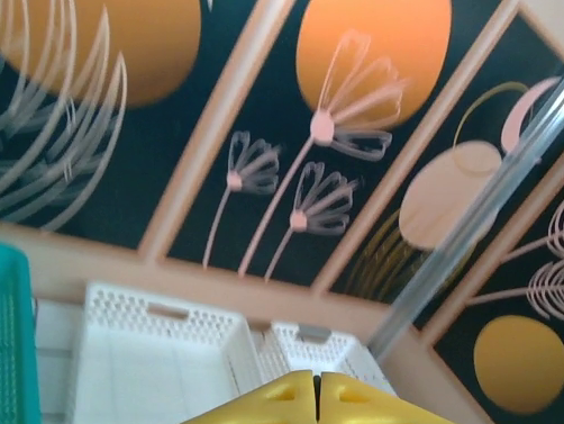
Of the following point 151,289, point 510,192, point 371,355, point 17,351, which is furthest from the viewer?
point 371,355

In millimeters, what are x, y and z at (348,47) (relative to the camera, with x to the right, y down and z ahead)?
(97, -235, 644)

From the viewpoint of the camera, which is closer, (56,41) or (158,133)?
(56,41)

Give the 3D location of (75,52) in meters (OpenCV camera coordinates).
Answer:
(-0.235, -0.182, 0.529)

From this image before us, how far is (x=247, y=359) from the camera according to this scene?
2.284 feet

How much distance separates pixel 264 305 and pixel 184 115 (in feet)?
1.343

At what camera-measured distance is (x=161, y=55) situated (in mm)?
563

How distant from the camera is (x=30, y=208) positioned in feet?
1.980

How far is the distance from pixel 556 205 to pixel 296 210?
1.644 feet

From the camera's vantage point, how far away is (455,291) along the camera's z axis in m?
0.941

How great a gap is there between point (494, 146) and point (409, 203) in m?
0.206

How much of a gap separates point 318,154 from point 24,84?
0.407 meters

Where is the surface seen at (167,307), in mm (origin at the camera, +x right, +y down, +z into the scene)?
(-175, 147, 687)

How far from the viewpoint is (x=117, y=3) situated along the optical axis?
1.700ft

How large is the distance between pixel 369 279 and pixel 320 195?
269mm

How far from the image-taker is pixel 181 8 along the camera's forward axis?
54.3cm

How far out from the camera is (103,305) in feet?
2.132

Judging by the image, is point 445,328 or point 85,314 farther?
point 445,328

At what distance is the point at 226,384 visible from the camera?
0.700 metres

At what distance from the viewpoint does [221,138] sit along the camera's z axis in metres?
0.648

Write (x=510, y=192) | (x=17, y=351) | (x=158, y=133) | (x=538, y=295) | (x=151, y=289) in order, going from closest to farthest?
(x=17, y=351), (x=158, y=133), (x=151, y=289), (x=538, y=295), (x=510, y=192)

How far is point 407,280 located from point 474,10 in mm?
560

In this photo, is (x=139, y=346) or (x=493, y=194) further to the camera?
(x=493, y=194)
